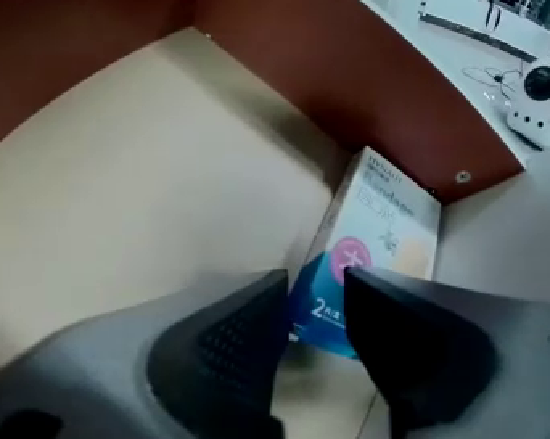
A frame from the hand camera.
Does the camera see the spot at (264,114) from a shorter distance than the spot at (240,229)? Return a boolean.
false
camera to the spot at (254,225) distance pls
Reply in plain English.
Around 5.9 inches.
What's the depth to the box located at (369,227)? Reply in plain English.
I'd say 5.9 inches.
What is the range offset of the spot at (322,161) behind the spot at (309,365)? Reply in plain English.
My estimate is 1.6 inches.
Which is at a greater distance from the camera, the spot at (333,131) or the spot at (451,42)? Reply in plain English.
The spot at (451,42) is further away.
